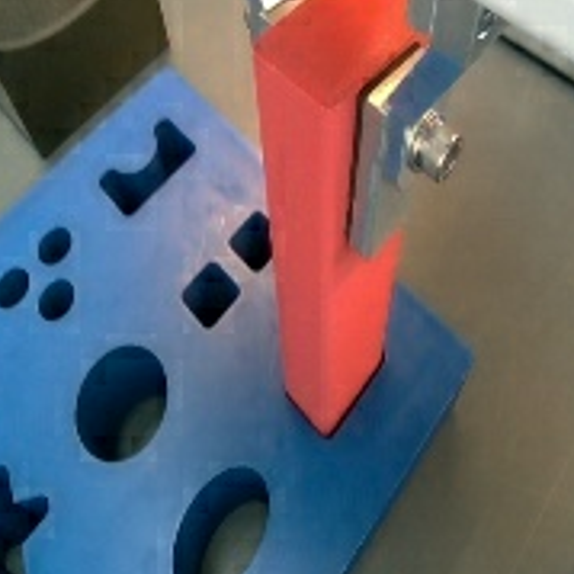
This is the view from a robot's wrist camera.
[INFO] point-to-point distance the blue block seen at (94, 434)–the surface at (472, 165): 10.3 in
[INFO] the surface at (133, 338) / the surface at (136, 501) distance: 2.3 in
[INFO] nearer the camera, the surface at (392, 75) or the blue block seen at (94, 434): the surface at (392, 75)
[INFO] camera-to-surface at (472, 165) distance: 13.1 in
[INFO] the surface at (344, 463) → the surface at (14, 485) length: 5.6 in
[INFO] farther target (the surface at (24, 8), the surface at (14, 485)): the surface at (24, 8)
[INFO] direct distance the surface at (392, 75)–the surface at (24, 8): 14.9 in
